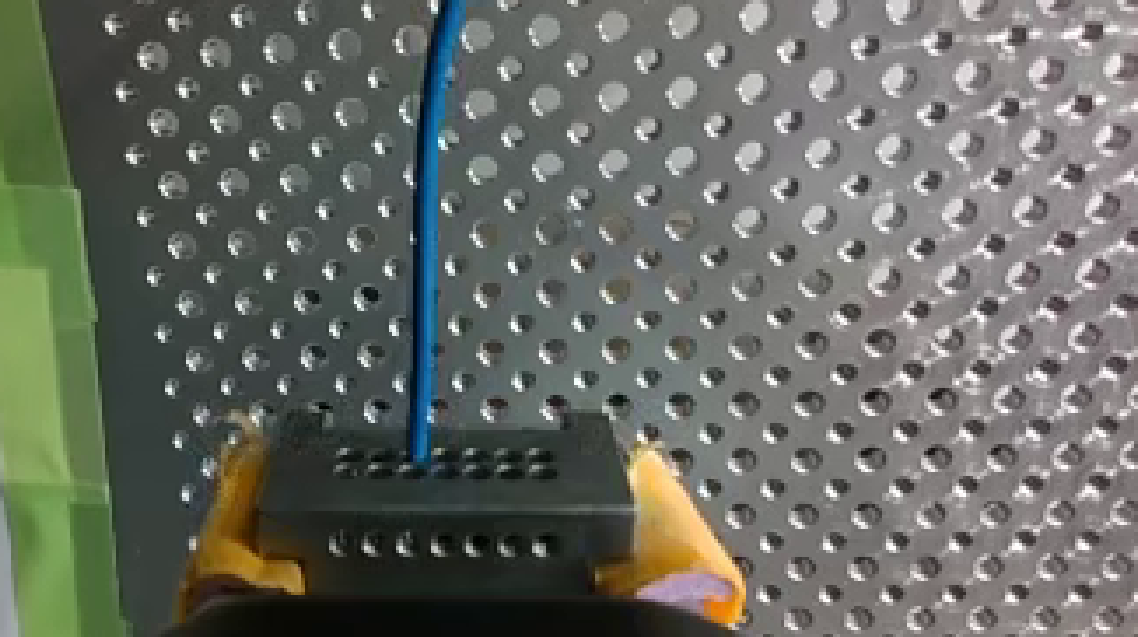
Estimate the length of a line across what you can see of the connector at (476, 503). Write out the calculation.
True span ~ 4.0 cm
Edges: (260, 499), (632, 506)
Span in the image = sqrt((632 - 260)**2 + (506 - 499)**2) = 372 px
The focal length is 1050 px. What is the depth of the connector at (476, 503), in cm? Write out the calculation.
Distance from the camera = focal length * true span / span in the image = 1050 * 4.0 / 372 = 11.3 cm
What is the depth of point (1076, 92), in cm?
29.9
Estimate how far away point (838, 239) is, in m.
0.32
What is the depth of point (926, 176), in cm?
31.7
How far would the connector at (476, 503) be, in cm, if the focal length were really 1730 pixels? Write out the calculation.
Distance from the camera = focal length * true span / span in the image = 1730 * 4.0 / 372 = 18.6 cm
